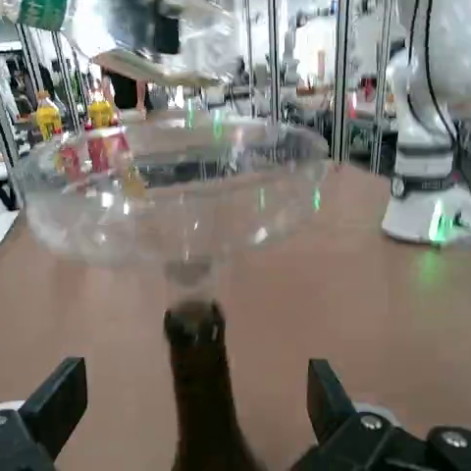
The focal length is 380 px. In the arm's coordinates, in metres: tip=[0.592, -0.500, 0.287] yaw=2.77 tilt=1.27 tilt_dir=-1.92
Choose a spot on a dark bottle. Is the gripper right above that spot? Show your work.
Dark bottle: at (212, 444)
Going straight down, the gripper lands: below the image
Error right in the image ~ -0.003 m
Error up in the image ~ 0.019 m
Image right, in the arm's axes = (cos(yaw), sin(yaw)) = (cos(2.77), sin(2.77)) = (-0.932, 0.363)
Image up, in the arm's axes = (-sin(yaw), cos(yaw)) = (-0.363, -0.932)
Move = error right * image right + error up * image up = -0.003 * (-0.932, 0.363) + 0.019 * (-0.363, -0.932) = (-0.004, -0.019) m
Goal = tip + move = (0.592, -0.500) + (-0.004, -0.019) = (0.588, -0.519) m
Length of the move = sqrt((-0.004)**2 + (-0.019)**2) = 0.019 m
Lined up (within 0.02 m)? 0.019 < 0.02, so yes
